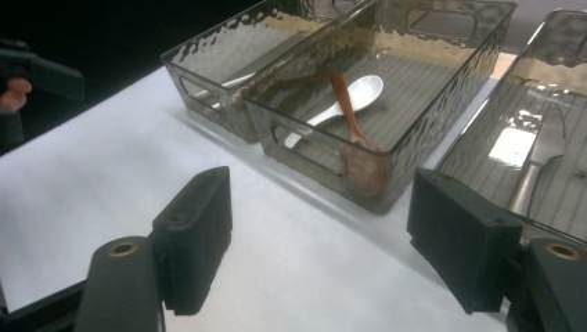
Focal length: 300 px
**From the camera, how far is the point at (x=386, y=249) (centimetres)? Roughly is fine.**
Looking through the camera, the point at (x=386, y=249) is about 23 cm away.

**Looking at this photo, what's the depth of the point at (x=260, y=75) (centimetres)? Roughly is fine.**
The point at (x=260, y=75) has a depth from the camera of 30 cm.

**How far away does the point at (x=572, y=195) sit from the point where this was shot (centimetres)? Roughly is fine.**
Along the camera's viewing axis, the point at (x=572, y=195) is 24 cm out.

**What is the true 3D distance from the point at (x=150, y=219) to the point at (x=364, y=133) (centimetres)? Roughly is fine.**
Measured point to point, the point at (x=150, y=219) and the point at (x=364, y=133) are 24 cm apart.

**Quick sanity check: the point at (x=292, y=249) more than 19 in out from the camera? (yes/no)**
no

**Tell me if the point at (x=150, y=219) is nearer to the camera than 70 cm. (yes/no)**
yes

